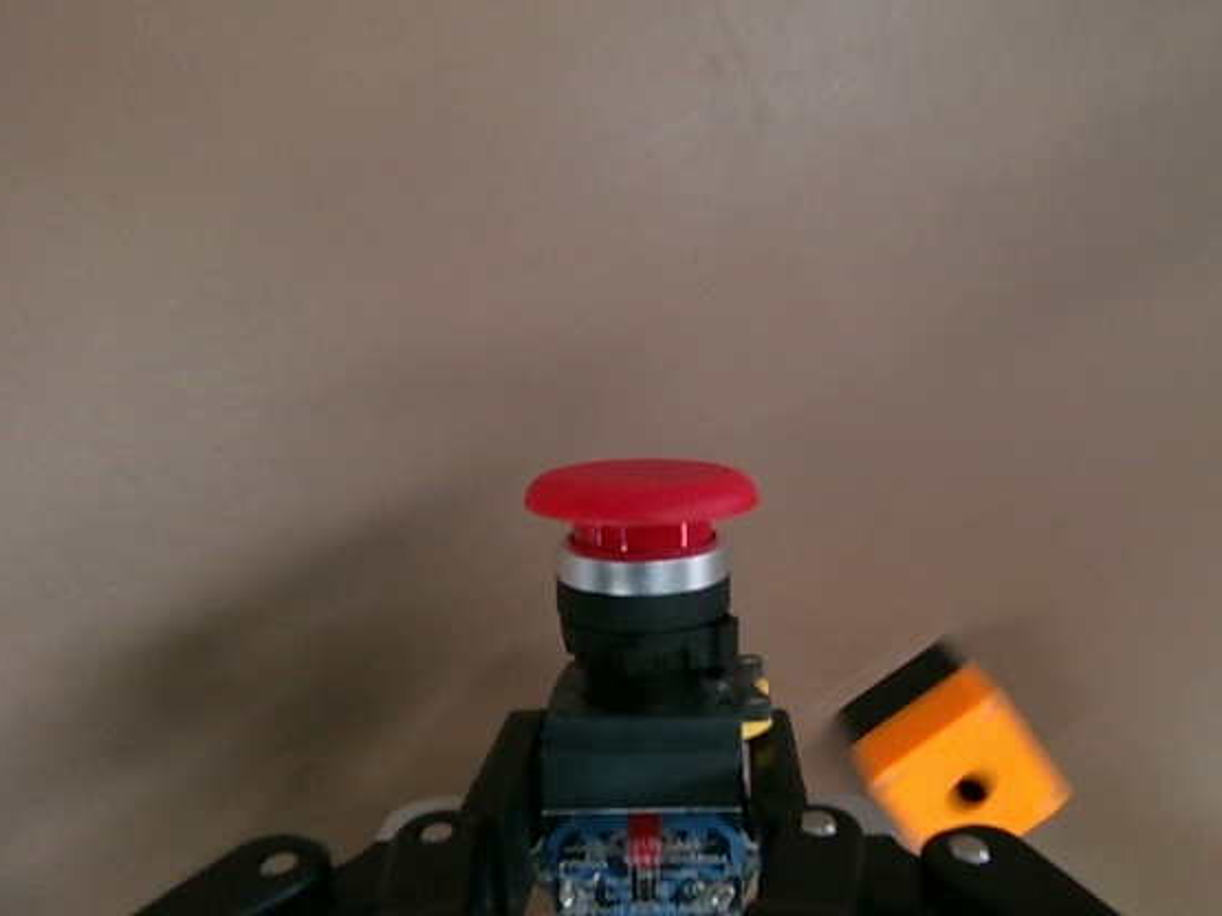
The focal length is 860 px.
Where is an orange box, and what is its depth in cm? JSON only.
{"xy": [961, 751], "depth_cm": 41.0}
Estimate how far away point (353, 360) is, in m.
0.393
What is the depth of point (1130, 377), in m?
0.443
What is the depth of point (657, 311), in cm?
40.6
